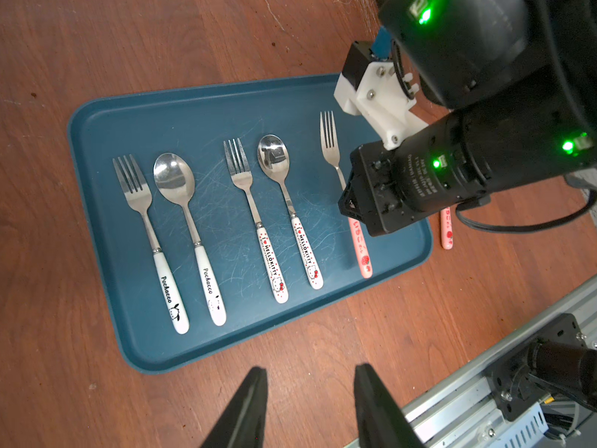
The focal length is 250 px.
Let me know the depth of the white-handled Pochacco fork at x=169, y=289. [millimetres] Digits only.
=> 253
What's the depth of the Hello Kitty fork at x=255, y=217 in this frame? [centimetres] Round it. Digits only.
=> 29
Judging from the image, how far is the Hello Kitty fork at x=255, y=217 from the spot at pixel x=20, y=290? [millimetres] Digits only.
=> 218
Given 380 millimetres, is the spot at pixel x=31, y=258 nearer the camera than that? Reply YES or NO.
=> YES
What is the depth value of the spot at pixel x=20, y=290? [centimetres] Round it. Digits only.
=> 24
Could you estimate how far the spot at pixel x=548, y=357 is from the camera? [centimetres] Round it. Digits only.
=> 32
